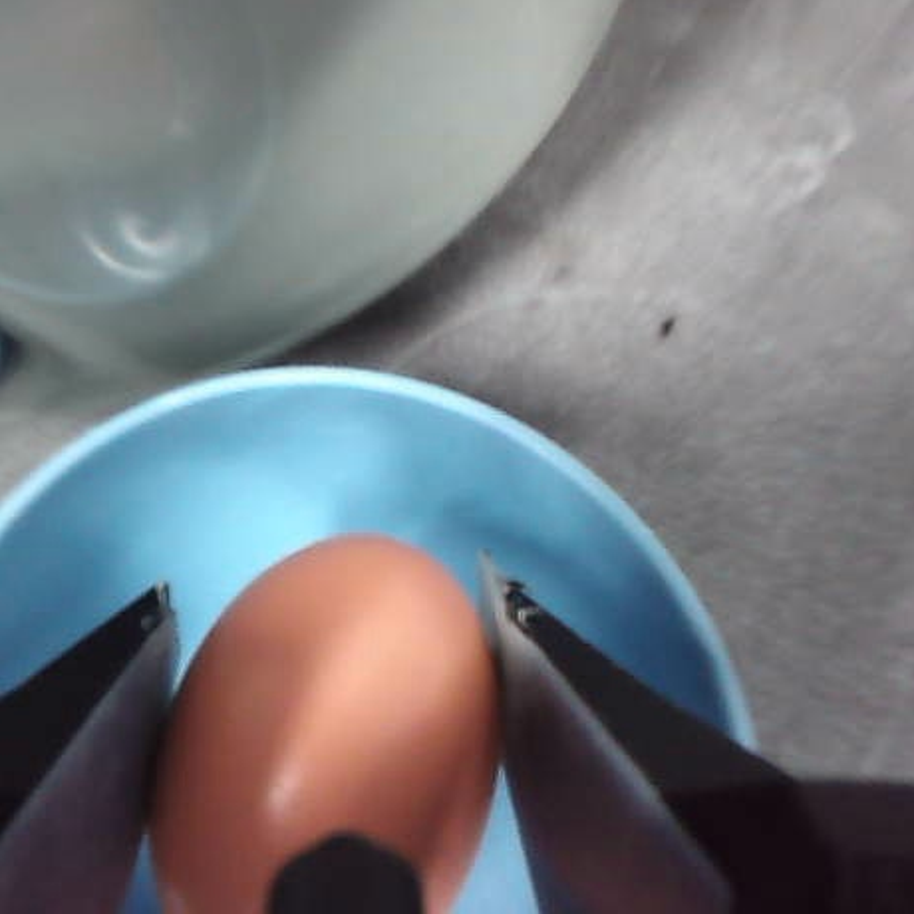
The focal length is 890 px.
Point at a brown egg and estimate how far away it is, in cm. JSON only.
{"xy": [336, 710], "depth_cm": 9.5}
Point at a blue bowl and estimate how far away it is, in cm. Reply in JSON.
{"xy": [229, 471], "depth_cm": 15.6}
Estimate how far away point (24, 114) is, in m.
0.086
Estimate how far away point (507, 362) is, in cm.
19.0
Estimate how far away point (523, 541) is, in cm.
14.7
